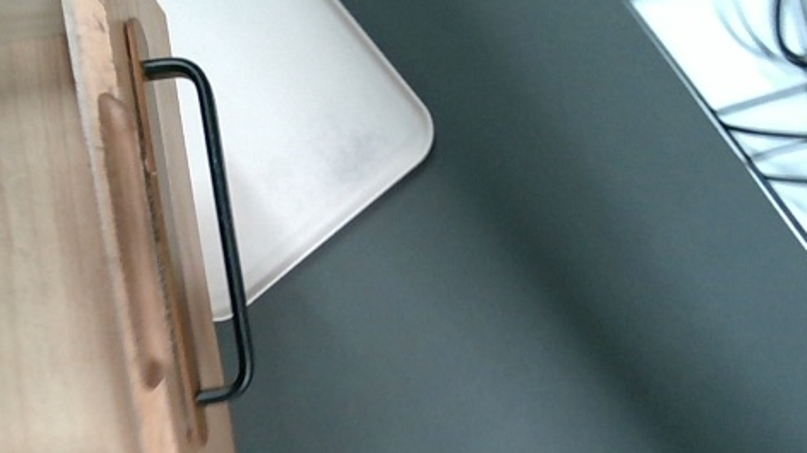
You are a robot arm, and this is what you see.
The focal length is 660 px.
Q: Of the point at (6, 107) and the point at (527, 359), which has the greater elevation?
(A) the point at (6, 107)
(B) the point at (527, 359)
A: A
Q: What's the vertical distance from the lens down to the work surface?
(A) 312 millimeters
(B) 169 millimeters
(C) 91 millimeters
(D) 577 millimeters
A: D
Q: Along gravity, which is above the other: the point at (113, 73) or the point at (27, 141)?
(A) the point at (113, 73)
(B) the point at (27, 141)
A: A
